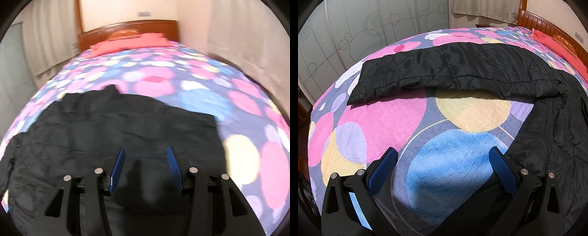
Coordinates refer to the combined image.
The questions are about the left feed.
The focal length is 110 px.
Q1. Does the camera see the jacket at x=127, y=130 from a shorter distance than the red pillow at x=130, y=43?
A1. Yes.

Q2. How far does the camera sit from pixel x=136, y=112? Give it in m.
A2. About 0.225 m.

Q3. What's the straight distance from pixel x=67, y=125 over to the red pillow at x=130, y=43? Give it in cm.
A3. About 107.6 cm.

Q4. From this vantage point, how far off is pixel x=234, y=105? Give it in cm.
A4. About 24.6 cm.

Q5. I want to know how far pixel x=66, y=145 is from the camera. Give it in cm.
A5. About 18.1 cm.

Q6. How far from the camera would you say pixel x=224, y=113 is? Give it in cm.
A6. About 22.9 cm.

